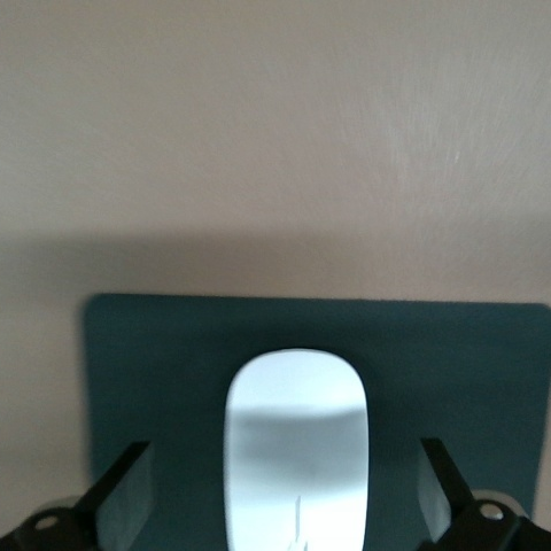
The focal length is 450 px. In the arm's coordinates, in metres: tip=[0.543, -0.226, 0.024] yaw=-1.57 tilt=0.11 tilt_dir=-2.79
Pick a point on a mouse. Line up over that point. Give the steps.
Mouse: at (296, 443)
Spot straight below the gripper: (289, 427)
Offset right in the picture ≈ 0.002 m
Offset up in the picture ≈ -0.007 m
Picture right, in the arm's axes = (cos(yaw), sin(yaw)) = (cos(-1.57), sin(-1.57)) = (0.001, -1.000)
Picture up, in the arm's axes = (-sin(yaw), cos(yaw)) = (1.000, 0.001)
Move = offset right × picture right + offset up × picture up = 0.002 × (0.001, -1.000) + (-0.007) × (1.000, 0.001) = (-0.007, -0.002) m
Target = tip + move = (0.543, -0.226) + (-0.007, -0.002) = (0.536, -0.228) m
Distance to move = √((-0.007)² + (-0.002)²) = 0.007 m
Lined up to begin with (within 0.02 m)? 0.007 < 0.02, so yes
